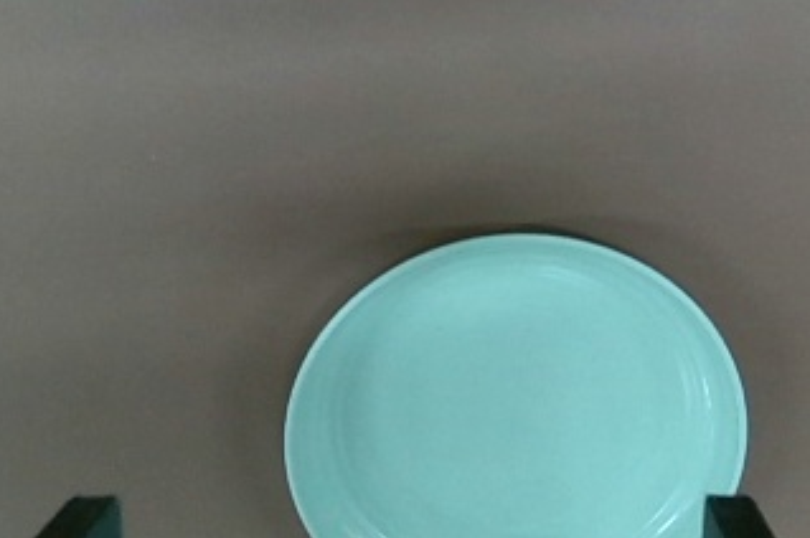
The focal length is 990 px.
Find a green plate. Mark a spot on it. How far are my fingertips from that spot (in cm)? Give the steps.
Where the fingertips would meet: at (415, 517), depth: about 16.4 cm
Green plate: at (516, 412), depth: about 43.6 cm
Ahead = object depth - fingertip depth = 43.6 - 16.4 = 27.2 cm
Right of the fingertips: about 2.8 cm
Down from the fingertips: about 5.6 cm
Distance = sqrt(ahead^2 + right^2 + down^2) = sqrt(27.2^2 + 2.8^2 + 5.6^2) = 27.9 cm
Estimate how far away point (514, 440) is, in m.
0.439
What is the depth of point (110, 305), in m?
0.419
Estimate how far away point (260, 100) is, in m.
0.398
